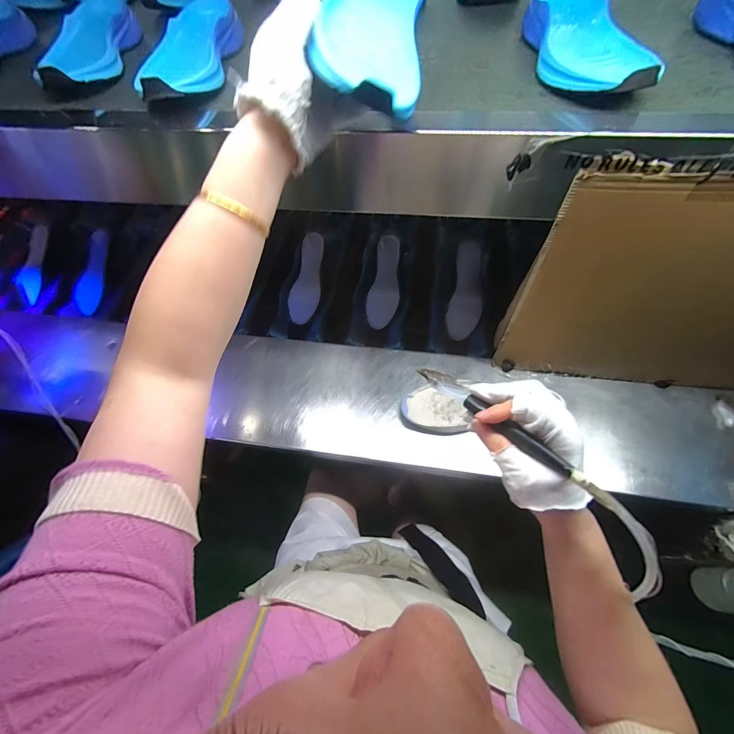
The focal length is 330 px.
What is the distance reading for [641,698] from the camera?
0.26 meters

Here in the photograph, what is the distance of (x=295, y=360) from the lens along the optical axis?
0.71m

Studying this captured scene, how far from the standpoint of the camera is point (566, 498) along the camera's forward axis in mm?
260

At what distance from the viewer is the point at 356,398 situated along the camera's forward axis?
652 mm

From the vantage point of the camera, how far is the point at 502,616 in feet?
1.60

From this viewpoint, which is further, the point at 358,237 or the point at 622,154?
the point at 358,237

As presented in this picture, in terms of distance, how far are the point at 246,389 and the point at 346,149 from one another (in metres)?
0.62

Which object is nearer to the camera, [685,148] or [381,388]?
[685,148]

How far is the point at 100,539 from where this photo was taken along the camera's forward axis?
0.17m

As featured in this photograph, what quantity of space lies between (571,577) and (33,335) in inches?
45.34

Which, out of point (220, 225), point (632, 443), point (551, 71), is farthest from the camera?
point (632, 443)

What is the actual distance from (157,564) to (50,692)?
6.1 centimetres

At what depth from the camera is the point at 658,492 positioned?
54.3 centimetres

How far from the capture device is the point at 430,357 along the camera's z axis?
2.260 feet

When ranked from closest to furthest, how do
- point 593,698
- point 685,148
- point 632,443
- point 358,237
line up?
point 593,698 → point 685,148 → point 632,443 → point 358,237

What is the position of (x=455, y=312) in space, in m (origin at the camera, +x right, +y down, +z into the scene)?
(0.207, -0.126, 0.763)

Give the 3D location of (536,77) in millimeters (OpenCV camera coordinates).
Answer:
(194, -331, 373)

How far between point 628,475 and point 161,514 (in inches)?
26.89

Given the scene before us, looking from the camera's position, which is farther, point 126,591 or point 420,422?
point 420,422

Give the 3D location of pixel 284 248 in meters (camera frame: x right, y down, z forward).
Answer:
(-0.241, -0.346, 0.953)

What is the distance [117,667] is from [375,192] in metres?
0.93

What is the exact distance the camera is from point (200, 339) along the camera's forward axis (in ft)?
0.83

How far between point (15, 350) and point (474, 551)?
45.48 inches
